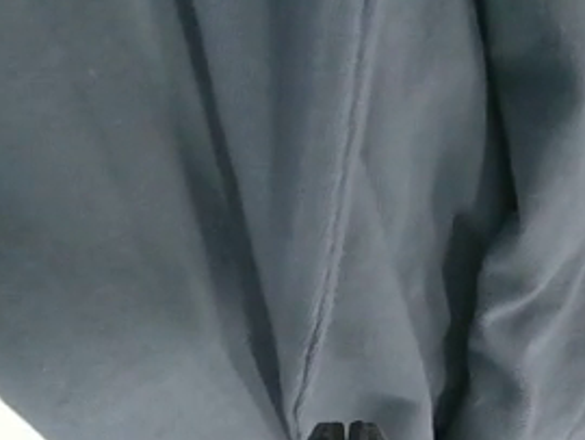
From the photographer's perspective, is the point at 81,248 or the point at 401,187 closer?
the point at 81,248

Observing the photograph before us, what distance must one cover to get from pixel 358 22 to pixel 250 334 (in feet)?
0.23

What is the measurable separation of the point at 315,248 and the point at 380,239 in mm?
19

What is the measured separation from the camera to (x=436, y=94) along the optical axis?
0.16 meters

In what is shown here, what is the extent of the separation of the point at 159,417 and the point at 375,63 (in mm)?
82

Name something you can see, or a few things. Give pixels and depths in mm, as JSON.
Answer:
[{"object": "grey cloth", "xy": [521, 76], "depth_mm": 162}]

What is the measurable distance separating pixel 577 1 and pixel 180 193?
76 mm

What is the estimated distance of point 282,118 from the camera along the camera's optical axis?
138mm

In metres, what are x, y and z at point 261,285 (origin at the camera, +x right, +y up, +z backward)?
(-0.006, -0.013, -0.164)

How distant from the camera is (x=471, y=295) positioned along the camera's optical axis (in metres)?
0.20

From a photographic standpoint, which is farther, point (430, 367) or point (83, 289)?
point (430, 367)

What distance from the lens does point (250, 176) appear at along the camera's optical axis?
0.480 ft

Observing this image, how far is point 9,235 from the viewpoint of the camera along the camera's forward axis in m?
0.13

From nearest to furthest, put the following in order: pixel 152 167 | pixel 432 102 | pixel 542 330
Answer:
pixel 152 167, pixel 432 102, pixel 542 330

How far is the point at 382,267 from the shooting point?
16.8 centimetres

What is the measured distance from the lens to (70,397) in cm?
15.9

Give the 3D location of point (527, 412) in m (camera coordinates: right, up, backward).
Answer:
(0.060, -0.049, -0.210)

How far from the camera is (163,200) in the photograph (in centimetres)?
14.1
